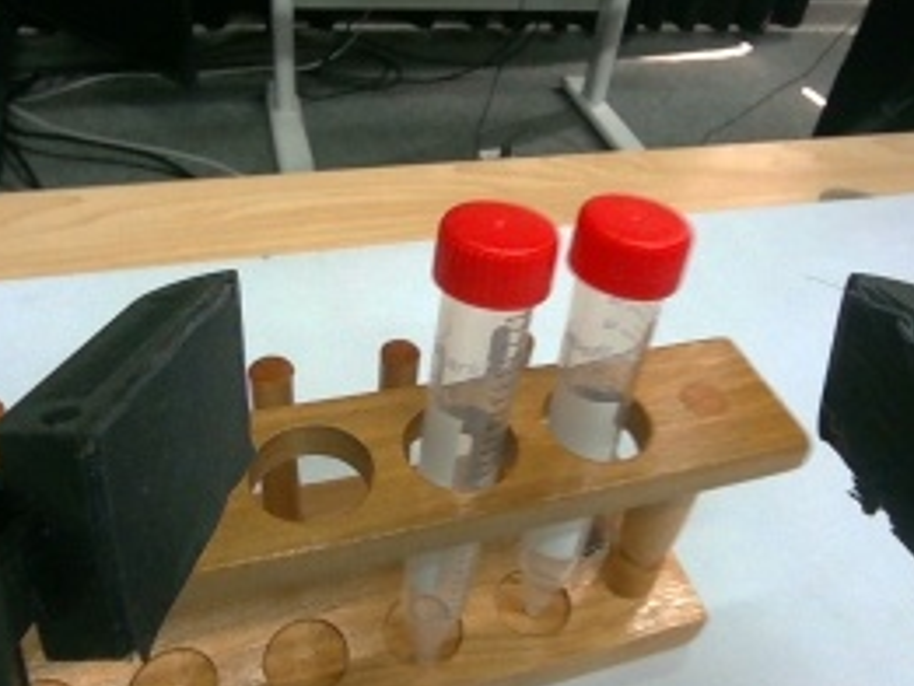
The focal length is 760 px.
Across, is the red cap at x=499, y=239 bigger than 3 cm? no
